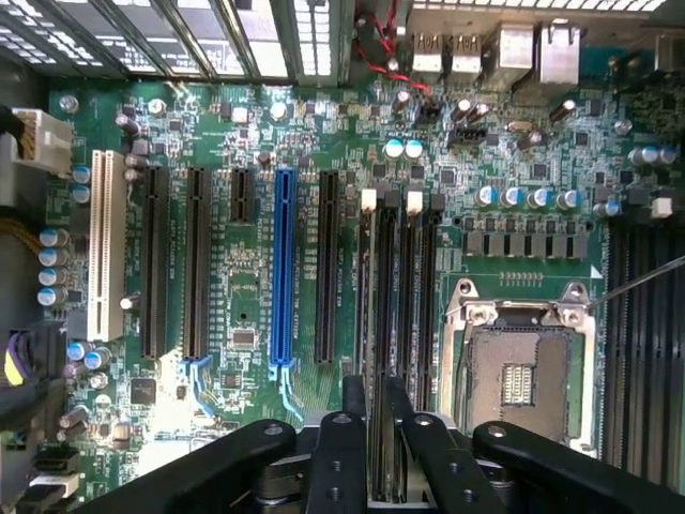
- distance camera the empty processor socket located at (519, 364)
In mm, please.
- 205 millimetres
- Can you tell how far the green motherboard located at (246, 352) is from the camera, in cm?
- 20.4 centimetres
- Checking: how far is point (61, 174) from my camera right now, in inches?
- 7.7 inches
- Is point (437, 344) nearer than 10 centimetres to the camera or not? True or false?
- false
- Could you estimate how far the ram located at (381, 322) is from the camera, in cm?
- 20.3 centimetres
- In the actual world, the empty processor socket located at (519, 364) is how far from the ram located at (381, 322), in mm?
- 71 millimetres
